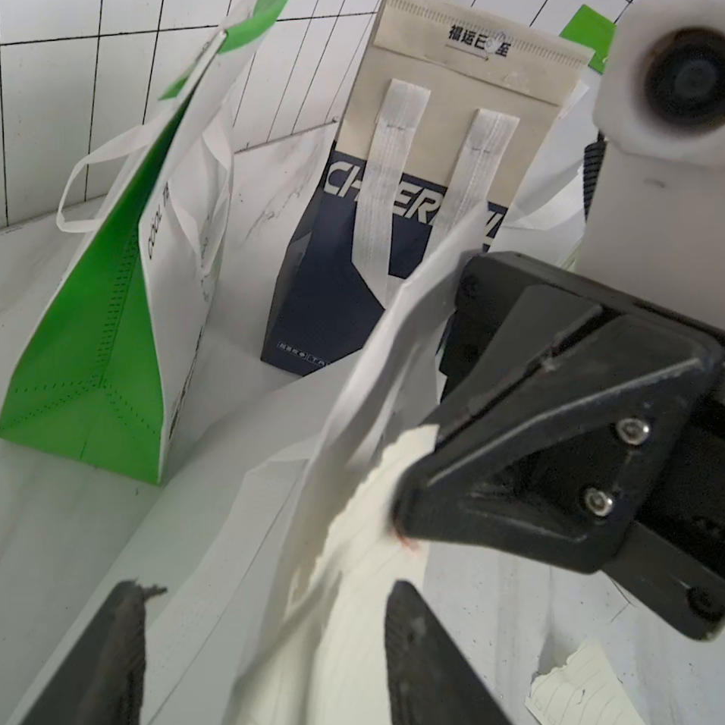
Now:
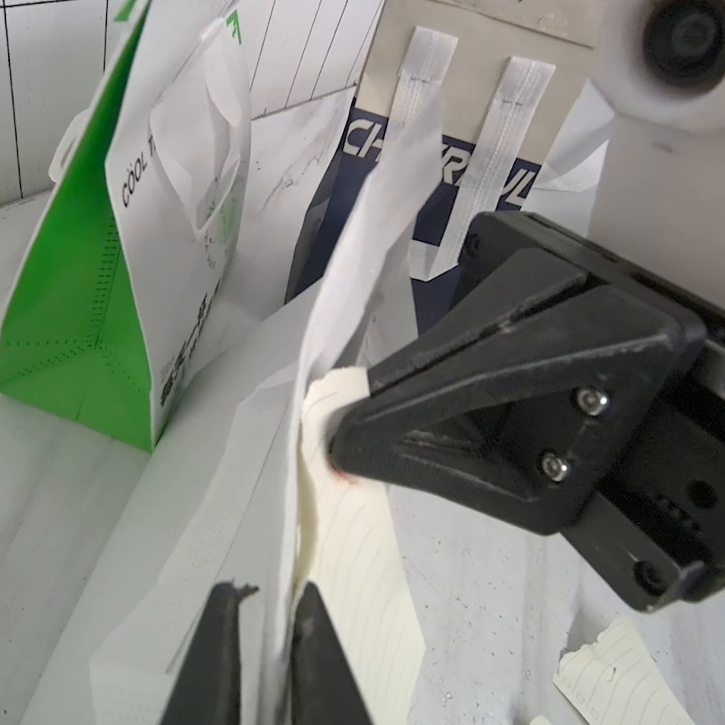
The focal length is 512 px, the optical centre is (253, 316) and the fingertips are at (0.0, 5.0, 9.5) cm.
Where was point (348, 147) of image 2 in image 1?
[328, 187]
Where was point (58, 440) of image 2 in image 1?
[41, 469]
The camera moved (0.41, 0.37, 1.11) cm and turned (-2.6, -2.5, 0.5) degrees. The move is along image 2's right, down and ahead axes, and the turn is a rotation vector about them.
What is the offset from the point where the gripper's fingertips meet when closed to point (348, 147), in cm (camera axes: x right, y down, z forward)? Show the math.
Match in image 1: (328, 187)
Lens distortion: small, but non-square pixels can throw off triangulation
Depth by eye ≈ 30.9 cm
Right of the camera ≈ 5.7 cm
Down from the camera ≈ -9.5 cm
From the fingertips = (right, down, depth) - fingertips = (5.7, -9.5, 30.9) - (0.0, 5.0, 9.5) = (5.7, -14.5, 21.4) cm
Would the fingertips close on that exact spot? no
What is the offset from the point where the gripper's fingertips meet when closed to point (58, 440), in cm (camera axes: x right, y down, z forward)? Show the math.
Match in image 1: (41, 469)
Lens distortion: small, but non-square pixels can throw off triangulation
Depth by eye ≈ 31.3 cm
Right of the camera ≈ -12.0 cm
Down from the camera ≈ 7.2 cm
From the fingertips = (right, down, depth) - fingertips = (-12.0, 7.2, 31.3) - (0.0, 5.0, 9.5) = (-12.0, 2.2, 21.8) cm
Would the fingertips close on that exact spot? no
